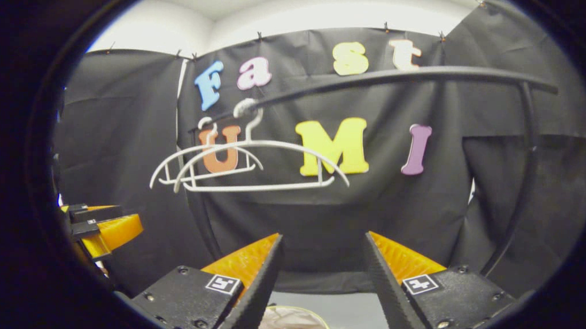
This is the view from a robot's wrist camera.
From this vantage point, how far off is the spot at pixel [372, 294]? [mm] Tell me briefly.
Depth: 970 millimetres.
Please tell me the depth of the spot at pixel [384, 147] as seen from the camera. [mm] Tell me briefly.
860 millimetres or so.
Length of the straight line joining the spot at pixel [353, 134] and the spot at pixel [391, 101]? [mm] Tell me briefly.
Roughly 301 millimetres in a straight line.
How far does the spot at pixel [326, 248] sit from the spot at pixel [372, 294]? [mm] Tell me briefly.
~654 millimetres
